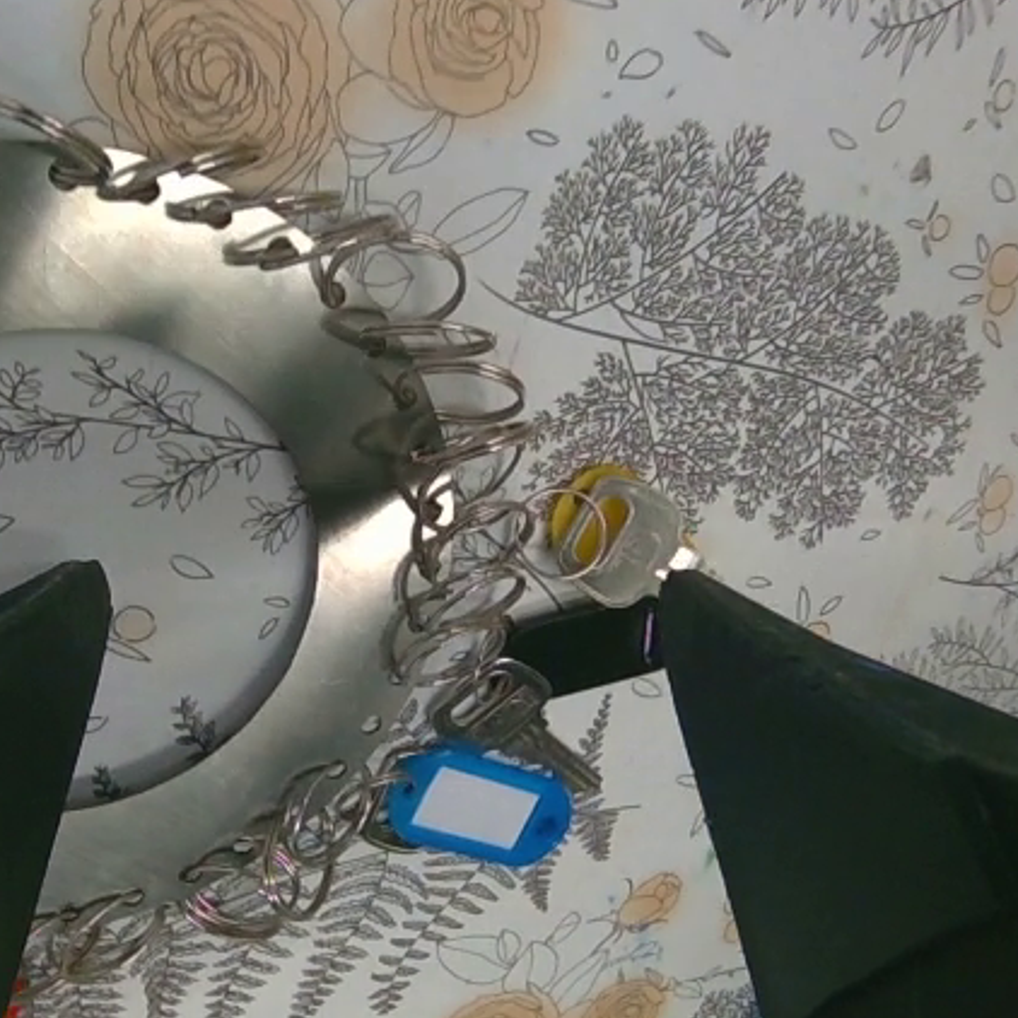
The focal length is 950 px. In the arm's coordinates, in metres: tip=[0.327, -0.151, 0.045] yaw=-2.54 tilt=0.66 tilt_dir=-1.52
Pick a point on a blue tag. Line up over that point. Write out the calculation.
Blue tag: at (474, 804)
Spot straight below the gripper: (327, 531)
Error right in the picture ≈ 0.032 m
Error up in the picture ≈ -0.069 m
Picture right, in the arm's axes = (cos(yaw), sin(yaw)) = (cos(-2.54), sin(-2.54)) = (-0.824, -0.566)
Picture up, in the arm's axes = (-sin(yaw), cos(yaw)) = (0.566, -0.824)
Move = error right × picture right + error up × picture up = 0.032 × (-0.824, -0.566) + (-0.069) × (0.566, -0.824) = (-0.065, 0.039) m
Target = tip + move = (0.327, -0.151) + (-0.065, 0.039) = (0.262, -0.112) m
Length of the move = √((-0.065)² + 0.039²) = 0.076 m
Lined up to begin with (within 0.02 m)? 0.076 ≥ 0.02, so no
